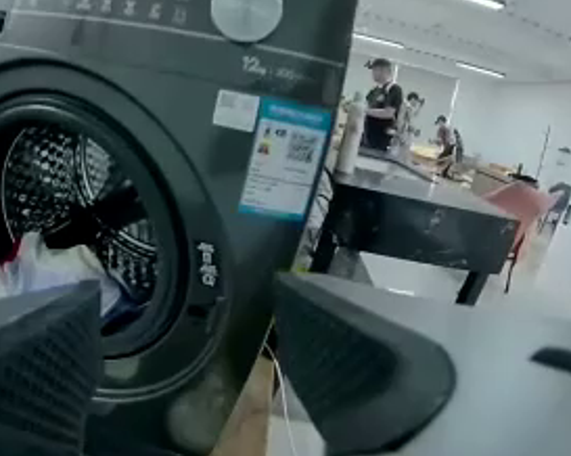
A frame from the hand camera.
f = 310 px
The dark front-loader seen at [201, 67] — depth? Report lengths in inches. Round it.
10 inches

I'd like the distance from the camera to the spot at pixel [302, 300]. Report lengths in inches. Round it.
4 inches

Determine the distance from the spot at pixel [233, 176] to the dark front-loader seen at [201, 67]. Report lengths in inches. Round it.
4 inches

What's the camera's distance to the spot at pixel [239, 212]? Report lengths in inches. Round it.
12 inches

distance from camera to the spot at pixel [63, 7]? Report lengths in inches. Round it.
8 inches

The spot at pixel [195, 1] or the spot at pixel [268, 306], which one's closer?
The spot at pixel [195, 1]

